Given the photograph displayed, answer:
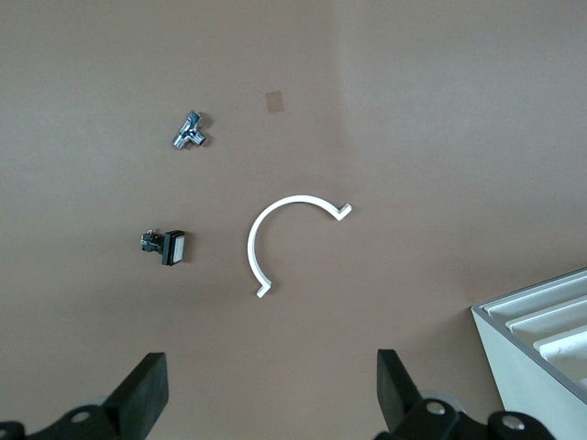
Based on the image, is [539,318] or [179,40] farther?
[179,40]

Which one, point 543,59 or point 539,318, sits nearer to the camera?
point 539,318

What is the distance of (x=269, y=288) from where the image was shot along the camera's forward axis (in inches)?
21.57

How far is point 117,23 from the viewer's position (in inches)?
19.91

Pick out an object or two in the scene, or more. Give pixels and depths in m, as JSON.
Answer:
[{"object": "small fitting", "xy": [190, 131], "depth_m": 0.515}, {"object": "white curved strip", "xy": [254, 234], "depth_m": 0.540}]

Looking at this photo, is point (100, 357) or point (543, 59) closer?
point (543, 59)

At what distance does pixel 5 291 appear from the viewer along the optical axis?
0.57m

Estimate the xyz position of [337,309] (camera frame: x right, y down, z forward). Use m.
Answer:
(0.065, 0.137, 0.570)

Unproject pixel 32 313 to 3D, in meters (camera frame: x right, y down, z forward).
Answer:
(-0.432, 0.147, 0.577)

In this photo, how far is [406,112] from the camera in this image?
1.706 feet

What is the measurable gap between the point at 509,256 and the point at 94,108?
26.52 inches

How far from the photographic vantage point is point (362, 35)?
504 mm

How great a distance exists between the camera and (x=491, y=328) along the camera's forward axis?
0.50 meters

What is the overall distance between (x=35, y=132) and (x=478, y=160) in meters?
0.67

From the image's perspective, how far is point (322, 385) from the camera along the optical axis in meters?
0.59

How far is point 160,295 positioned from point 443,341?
0.46 metres

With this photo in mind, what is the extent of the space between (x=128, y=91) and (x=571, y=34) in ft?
2.10

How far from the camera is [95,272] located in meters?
0.56
